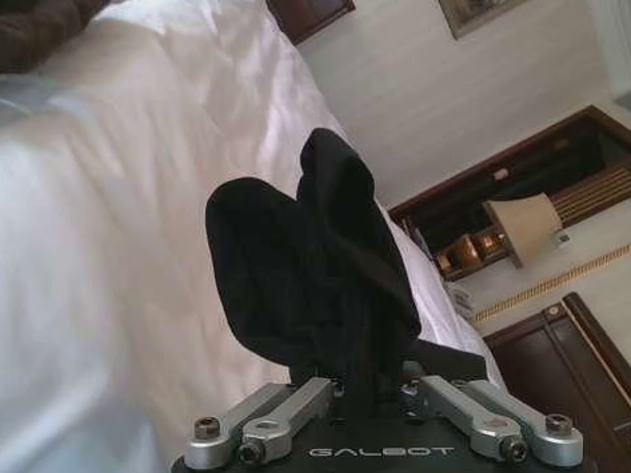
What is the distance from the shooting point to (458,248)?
2.960m

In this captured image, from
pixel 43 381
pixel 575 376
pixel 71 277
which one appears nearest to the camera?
pixel 43 381

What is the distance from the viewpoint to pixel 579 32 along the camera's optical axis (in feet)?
11.557

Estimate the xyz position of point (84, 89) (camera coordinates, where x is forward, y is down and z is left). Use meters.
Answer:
(0.420, -0.115, 0.180)

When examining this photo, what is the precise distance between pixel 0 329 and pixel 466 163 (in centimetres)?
404.3

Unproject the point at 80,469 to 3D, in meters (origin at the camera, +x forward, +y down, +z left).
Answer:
(0.231, 0.103, 0.103)

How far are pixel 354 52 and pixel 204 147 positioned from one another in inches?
127.29

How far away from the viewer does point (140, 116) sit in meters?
0.445

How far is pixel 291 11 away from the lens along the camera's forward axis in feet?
9.738

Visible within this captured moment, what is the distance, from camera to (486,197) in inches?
155.73

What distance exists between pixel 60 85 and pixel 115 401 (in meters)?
0.274

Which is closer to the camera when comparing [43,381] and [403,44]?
[43,381]

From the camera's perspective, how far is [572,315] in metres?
2.494

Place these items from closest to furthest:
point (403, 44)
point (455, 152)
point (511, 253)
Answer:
1. point (511, 253)
2. point (403, 44)
3. point (455, 152)

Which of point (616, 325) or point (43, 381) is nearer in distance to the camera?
point (43, 381)

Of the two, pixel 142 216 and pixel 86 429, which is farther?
pixel 142 216

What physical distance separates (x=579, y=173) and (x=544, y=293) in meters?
1.300

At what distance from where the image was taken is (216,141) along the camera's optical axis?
1.988ft

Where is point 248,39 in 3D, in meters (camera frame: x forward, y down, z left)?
(1.111, -0.411, 0.138)

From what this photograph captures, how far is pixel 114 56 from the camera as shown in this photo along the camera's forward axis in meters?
0.495

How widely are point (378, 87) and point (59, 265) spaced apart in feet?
11.843

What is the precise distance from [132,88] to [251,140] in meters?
0.351

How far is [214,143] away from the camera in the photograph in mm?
586
